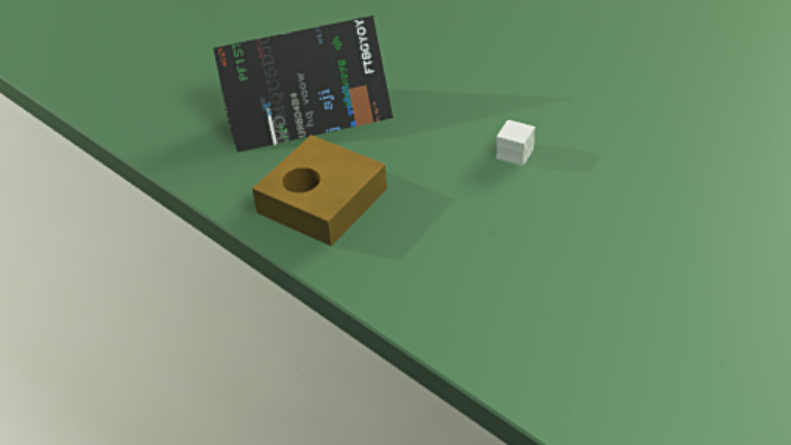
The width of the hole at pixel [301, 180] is 33 millimeters.
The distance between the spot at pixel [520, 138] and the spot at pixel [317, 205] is 194 millimeters.
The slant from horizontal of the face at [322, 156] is 0°.
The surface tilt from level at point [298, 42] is 59°.
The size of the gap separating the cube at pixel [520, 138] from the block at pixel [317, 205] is 106 millimeters.
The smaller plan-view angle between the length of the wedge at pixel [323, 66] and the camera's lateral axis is 16°.
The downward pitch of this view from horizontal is 43°.
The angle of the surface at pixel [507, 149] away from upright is 1°.
